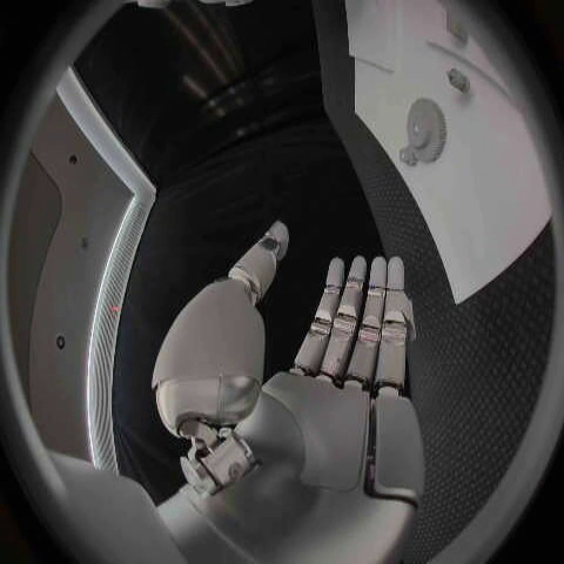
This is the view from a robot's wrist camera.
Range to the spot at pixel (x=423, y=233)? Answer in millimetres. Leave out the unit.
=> 161
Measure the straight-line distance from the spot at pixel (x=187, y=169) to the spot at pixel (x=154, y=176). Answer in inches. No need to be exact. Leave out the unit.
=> 19
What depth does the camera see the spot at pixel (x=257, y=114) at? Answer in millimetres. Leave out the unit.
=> 965
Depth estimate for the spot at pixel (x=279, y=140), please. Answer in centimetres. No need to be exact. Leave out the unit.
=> 102
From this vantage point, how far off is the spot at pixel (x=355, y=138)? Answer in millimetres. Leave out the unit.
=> 306
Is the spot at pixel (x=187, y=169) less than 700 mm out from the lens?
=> no
